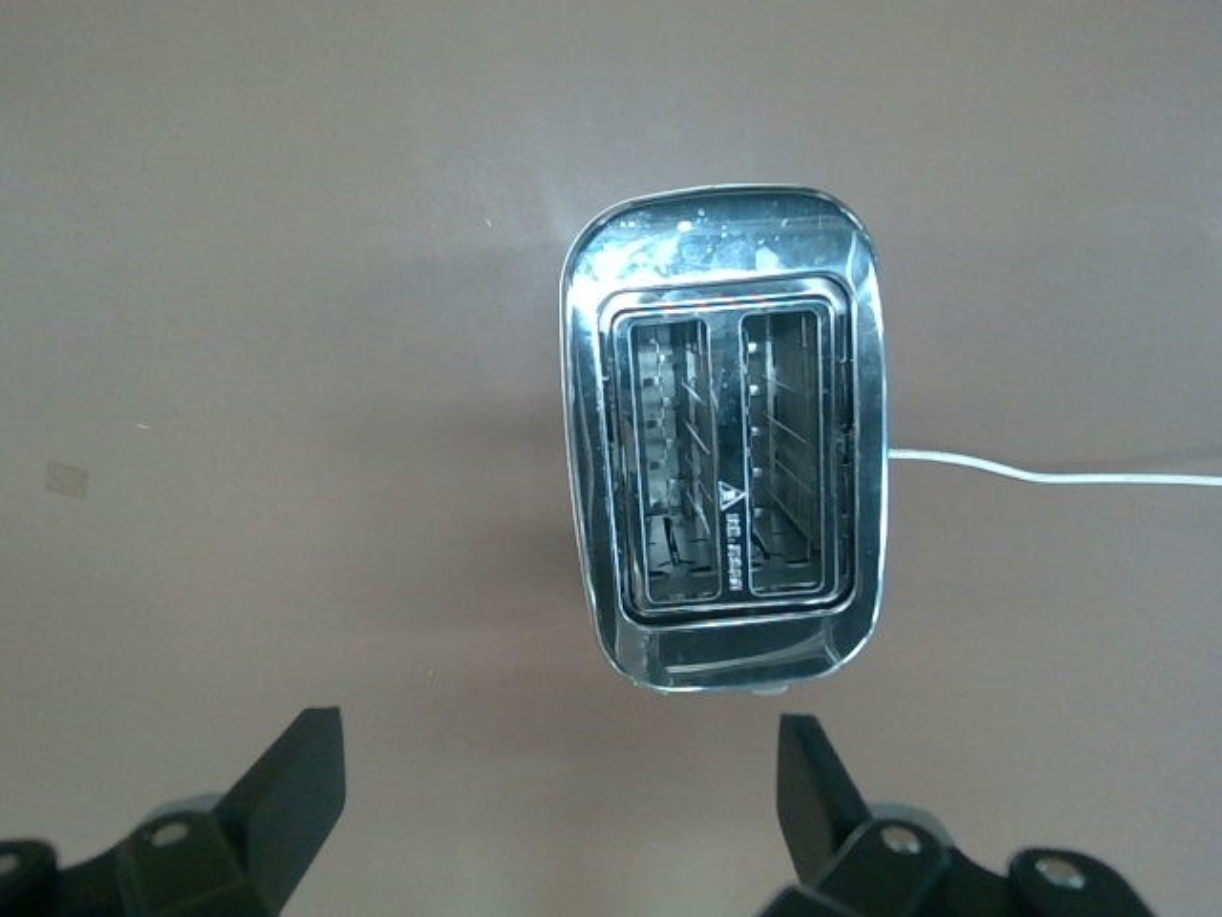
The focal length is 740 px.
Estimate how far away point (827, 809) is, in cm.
11.5
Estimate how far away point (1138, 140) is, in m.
0.506
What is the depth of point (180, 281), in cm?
51.7
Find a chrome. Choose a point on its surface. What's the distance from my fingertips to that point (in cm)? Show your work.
Where the fingertips would meet: at (567, 730), depth ≈ 16.4 cm
Chrome: at (722, 319), depth ≈ 34.7 cm
Ahead = object depth − fingertip depth = 34.7 − 16.4 = 18.3 cm
Right of the fingertips ≈ 6.1 cm
Down from the fingertips ≈ -12.6 cm
Distance = √(ahead² + right² + down²) = √(18.3² + 6.1² + (-12.6)²) = 23.0 cm
